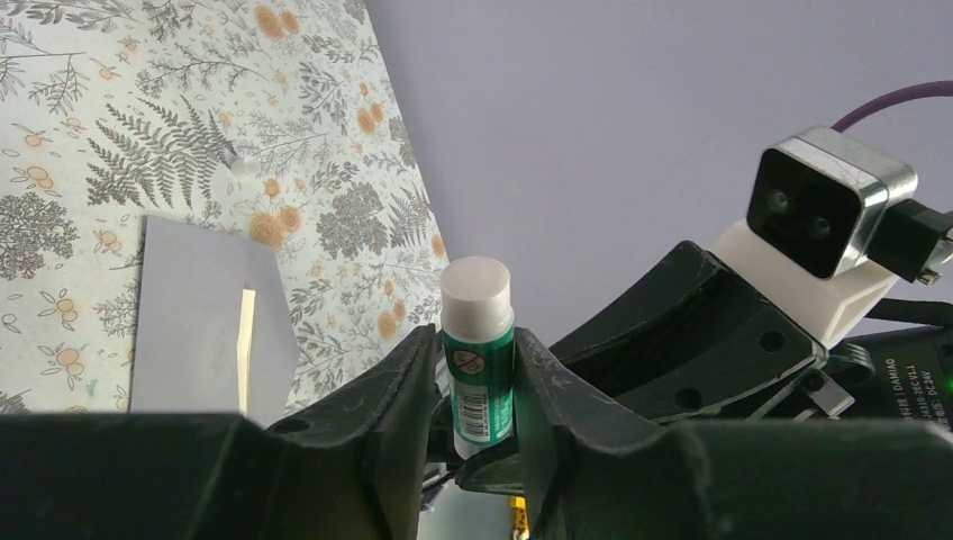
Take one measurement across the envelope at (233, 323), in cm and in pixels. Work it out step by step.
Real size ~ 15.3 cm
Edge pixels: (138, 314), (293, 329)
Size in the image = sqrt((293 - 138)**2 + (329 - 314)**2) = 156 px
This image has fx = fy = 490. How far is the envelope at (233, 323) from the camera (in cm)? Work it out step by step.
Depth = focal length * real size / size in the image = 490 * 15.3 / 156 = 48.1 cm
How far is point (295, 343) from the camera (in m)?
0.52
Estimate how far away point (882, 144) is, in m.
0.62
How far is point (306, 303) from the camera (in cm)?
54.7
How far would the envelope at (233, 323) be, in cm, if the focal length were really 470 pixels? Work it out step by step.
Depth = focal length * real size / size in the image = 470 * 15.3 / 156 = 46.1 cm
